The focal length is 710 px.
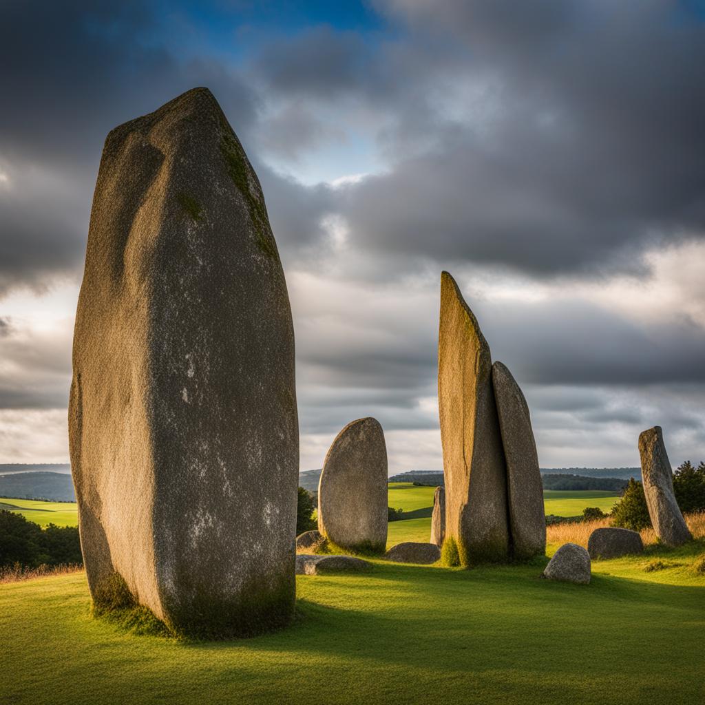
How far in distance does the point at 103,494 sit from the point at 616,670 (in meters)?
6.44

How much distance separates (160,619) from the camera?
8.21 meters

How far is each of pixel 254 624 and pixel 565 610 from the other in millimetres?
5012

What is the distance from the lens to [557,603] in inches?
453

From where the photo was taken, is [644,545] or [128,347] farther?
[644,545]

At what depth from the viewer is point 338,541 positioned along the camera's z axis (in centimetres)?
2116

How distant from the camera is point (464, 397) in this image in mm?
16781

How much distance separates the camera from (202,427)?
8375mm

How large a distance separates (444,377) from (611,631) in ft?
32.2

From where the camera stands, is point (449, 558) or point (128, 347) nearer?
point (128, 347)

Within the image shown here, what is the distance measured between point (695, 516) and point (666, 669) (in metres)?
19.9

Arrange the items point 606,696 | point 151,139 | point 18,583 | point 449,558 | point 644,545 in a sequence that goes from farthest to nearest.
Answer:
1. point 644,545
2. point 449,558
3. point 18,583
4. point 151,139
5. point 606,696

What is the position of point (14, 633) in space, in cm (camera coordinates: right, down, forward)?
(-400, 332, 837)

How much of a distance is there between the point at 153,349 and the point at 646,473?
1830cm

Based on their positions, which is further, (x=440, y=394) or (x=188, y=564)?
(x=440, y=394)

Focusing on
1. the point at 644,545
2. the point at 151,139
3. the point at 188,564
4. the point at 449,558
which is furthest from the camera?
the point at 644,545

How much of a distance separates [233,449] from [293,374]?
1.38 metres

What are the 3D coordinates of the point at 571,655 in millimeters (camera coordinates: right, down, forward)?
(2353, 3254, 7582)

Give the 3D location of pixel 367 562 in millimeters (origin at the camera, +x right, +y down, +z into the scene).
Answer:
(306, 4346, 14602)

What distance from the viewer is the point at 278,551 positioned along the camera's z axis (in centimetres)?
883

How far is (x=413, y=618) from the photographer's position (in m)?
9.52

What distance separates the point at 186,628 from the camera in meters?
8.04

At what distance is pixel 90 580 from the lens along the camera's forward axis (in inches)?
373
